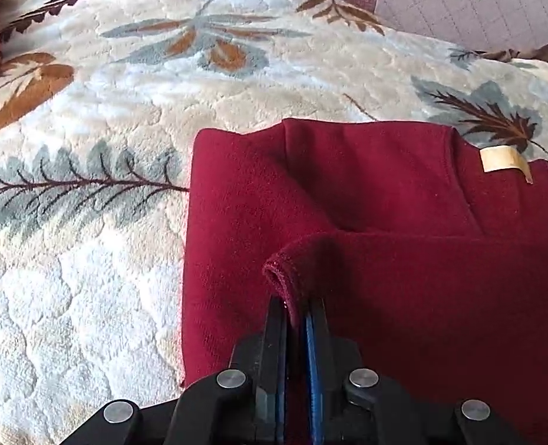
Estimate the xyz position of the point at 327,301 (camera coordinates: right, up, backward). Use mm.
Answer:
(20, -29, -130)

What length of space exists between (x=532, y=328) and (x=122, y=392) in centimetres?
19.1

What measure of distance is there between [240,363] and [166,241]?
95 mm

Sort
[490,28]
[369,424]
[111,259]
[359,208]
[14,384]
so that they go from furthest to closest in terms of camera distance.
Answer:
1. [490,28]
2. [359,208]
3. [111,259]
4. [14,384]
5. [369,424]

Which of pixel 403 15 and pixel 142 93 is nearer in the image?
pixel 142 93

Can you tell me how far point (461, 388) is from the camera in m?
0.123

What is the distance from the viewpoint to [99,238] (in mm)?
164

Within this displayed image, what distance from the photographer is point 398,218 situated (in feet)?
0.606

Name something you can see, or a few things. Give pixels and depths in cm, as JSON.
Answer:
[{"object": "dark red garment", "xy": [474, 309], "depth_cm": 14.4}, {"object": "tan label", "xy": [502, 162], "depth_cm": 21.0}, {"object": "leaf-patterned fleece blanket", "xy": [32, 191], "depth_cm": 17.2}]

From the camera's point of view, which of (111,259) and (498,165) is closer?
(111,259)

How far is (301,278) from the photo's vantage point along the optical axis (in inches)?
4.76

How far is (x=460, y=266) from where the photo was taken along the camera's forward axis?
0.154 m

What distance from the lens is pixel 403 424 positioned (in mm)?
60

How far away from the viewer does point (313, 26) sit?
31.3cm

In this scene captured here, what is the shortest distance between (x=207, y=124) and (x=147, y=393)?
0.154m

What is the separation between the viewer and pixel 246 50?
27.6 cm

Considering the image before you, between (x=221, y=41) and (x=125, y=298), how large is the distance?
228mm

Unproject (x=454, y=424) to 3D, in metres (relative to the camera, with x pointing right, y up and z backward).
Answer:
(0.038, -0.043, -0.062)
